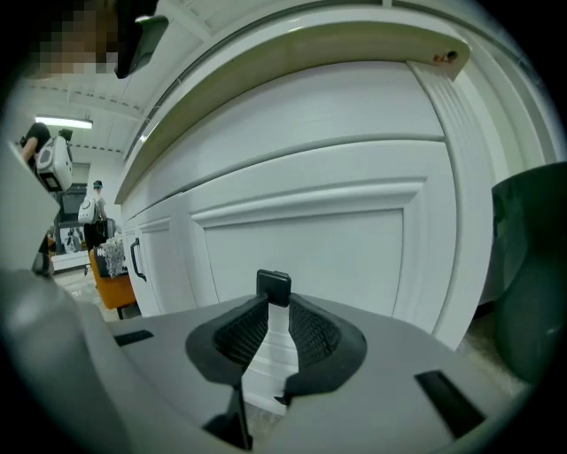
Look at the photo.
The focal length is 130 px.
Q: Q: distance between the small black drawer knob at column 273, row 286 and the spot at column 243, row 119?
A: 14.9 cm
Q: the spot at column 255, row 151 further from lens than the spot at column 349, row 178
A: yes
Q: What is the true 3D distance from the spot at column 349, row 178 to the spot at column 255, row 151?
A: 7.5 cm
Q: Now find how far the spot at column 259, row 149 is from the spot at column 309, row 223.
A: 7.2 cm
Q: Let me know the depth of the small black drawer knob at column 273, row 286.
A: 10.4 cm
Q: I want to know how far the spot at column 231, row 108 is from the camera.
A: 10.2 cm
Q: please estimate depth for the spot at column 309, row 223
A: 10.4 cm
